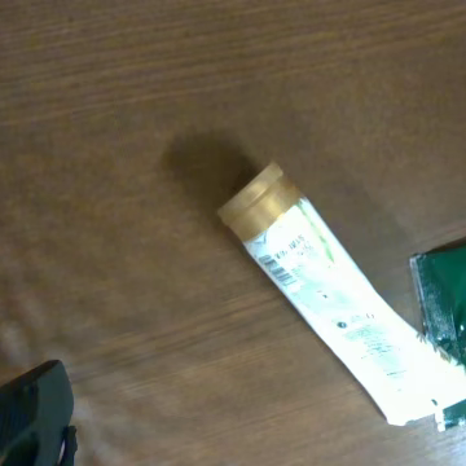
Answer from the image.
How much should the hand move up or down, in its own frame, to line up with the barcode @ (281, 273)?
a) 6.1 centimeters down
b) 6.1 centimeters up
a)
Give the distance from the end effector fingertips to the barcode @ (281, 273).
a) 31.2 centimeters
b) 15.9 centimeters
b)
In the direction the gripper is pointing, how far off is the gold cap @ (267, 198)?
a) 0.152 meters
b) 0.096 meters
a)
